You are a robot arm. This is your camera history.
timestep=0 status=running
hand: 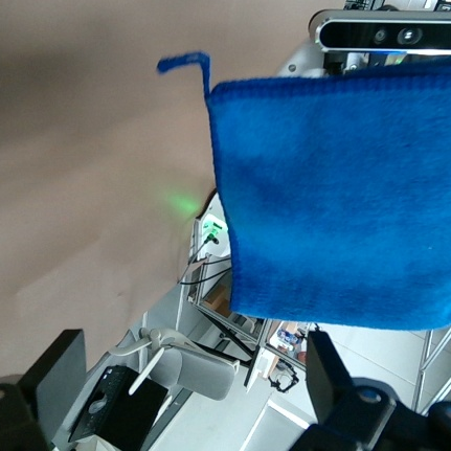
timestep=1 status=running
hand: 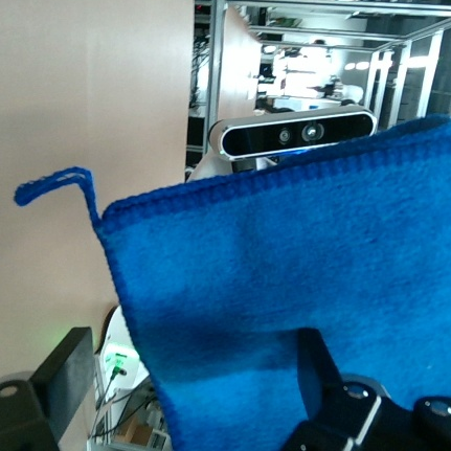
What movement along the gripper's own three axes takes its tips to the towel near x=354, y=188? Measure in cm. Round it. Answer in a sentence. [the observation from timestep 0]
I'd say 8 cm right, 7 cm up and 5 cm forward.
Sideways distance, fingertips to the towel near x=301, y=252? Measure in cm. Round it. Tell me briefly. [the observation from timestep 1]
Maybe 4 cm right.
